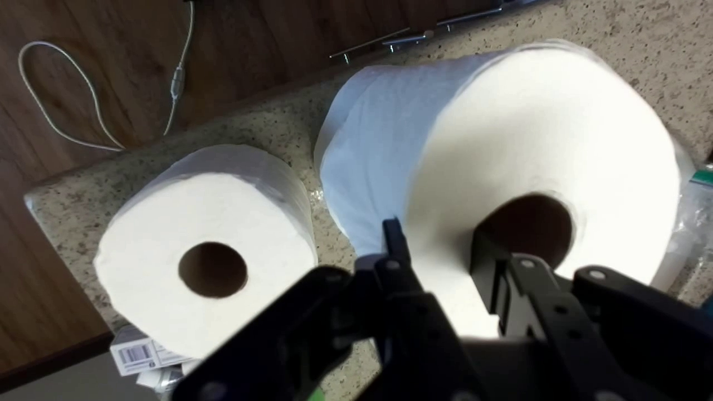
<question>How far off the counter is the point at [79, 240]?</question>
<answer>0.0 centimetres.</answer>
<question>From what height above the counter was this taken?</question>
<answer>36.5 centimetres.</answer>
